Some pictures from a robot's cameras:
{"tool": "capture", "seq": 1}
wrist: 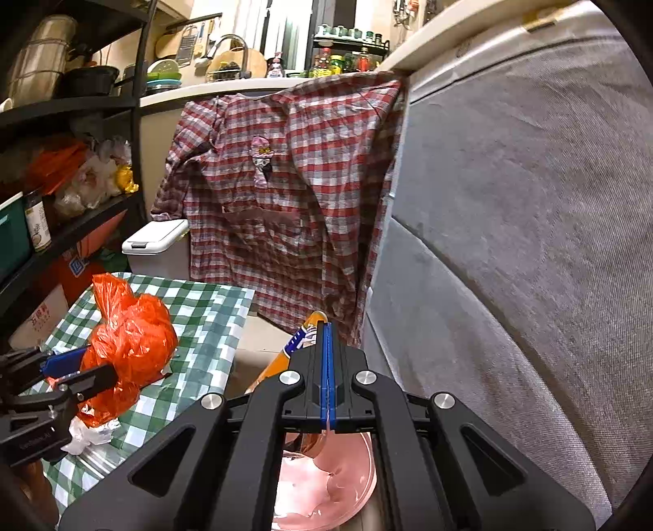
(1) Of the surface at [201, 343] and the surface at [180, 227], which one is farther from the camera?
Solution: the surface at [180, 227]
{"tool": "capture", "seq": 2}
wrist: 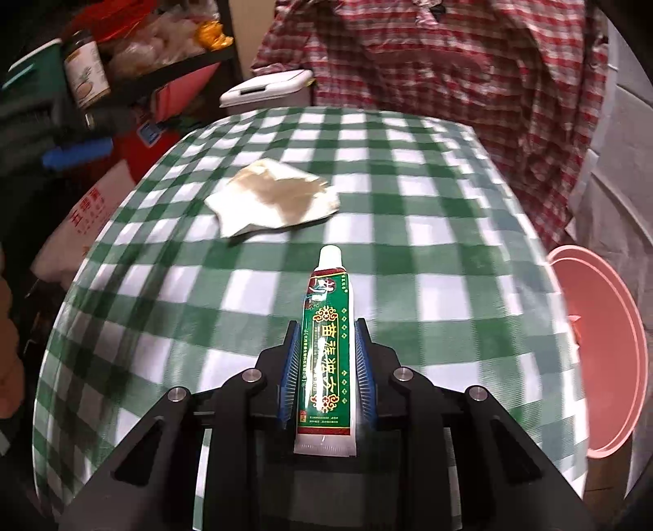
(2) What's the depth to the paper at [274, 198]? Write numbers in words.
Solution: eighteen centimetres
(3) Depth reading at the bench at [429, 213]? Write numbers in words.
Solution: nineteen centimetres
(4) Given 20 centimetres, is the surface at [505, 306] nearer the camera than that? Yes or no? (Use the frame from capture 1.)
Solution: yes
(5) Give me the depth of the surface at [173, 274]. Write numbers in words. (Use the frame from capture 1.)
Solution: seventy-five centimetres
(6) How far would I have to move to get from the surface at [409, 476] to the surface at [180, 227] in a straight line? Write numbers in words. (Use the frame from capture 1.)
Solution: ninety-one centimetres
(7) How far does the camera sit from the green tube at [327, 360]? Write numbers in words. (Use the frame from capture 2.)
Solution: ten centimetres
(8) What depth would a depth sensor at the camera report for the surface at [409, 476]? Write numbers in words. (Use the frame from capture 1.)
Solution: four centimetres
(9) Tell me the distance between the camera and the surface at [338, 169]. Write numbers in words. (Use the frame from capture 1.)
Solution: forty-seven centimetres
